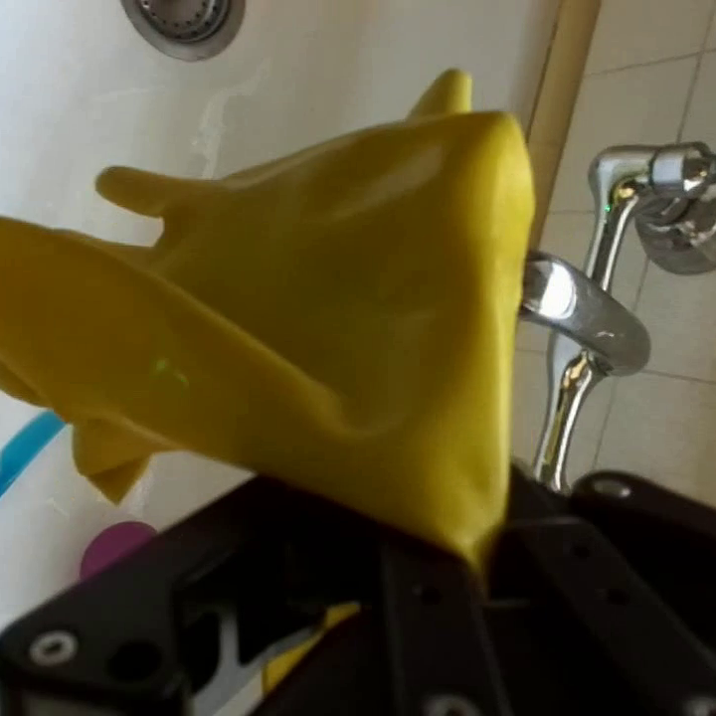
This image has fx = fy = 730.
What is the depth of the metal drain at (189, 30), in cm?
62.8
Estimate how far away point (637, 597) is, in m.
0.088
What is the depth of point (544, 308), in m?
0.294
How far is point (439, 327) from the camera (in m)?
0.109
